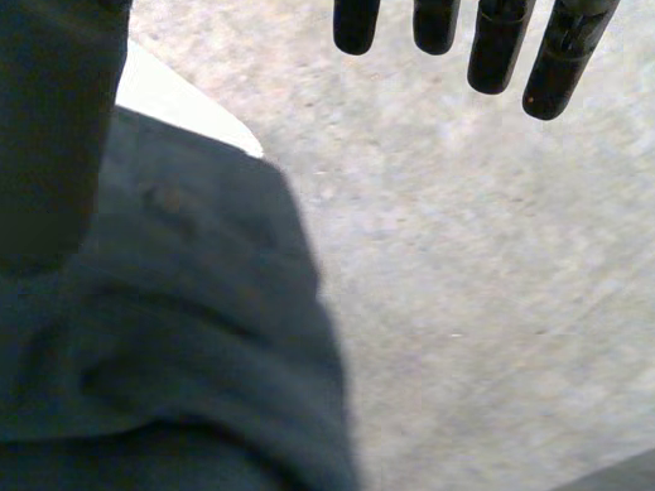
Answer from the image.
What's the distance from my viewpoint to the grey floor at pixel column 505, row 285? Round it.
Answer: Around 71 cm.
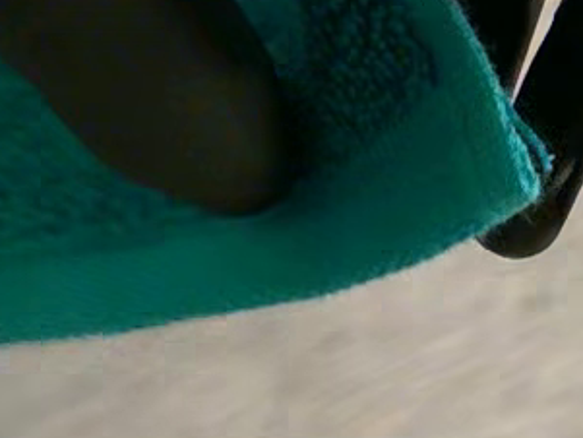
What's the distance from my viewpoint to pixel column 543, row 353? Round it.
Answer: Around 64 cm.
